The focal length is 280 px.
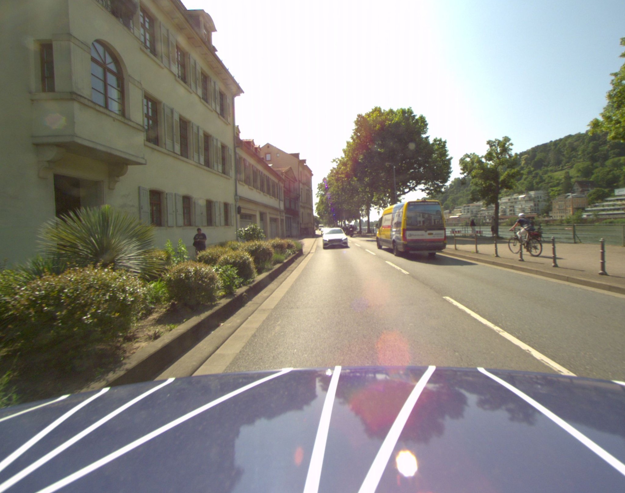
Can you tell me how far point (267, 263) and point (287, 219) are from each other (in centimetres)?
3453

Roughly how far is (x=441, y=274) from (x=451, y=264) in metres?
2.57

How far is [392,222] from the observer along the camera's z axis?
13771 mm

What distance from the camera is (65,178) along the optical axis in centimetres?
812

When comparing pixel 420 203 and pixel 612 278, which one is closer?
pixel 612 278

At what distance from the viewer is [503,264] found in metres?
9.41

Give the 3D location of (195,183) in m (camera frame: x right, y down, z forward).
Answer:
(-5.81, -3.23, 14.50)

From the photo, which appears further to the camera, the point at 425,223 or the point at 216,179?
the point at 216,179

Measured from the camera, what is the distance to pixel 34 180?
7369mm

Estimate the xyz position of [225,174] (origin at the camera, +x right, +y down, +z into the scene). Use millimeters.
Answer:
(-5558, -4703, 18405)

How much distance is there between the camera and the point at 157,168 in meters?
11.7

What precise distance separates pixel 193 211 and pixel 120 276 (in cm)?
1090

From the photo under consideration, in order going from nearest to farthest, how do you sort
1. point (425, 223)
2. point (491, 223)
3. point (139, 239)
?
point (139, 239), point (425, 223), point (491, 223)

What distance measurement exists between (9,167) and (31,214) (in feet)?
3.70

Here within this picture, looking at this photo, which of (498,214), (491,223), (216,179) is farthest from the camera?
(491,223)

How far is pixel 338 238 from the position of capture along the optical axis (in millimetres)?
19528

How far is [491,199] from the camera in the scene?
20.1 meters

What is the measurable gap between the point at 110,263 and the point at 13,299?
3.20 feet

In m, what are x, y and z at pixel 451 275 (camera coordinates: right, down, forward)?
(4.44, 0.91, 8.49)

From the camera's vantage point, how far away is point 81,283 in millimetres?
3379

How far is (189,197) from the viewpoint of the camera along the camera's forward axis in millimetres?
13919

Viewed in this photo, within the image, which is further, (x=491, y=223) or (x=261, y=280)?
(x=491, y=223)

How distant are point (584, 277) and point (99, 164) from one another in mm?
14145
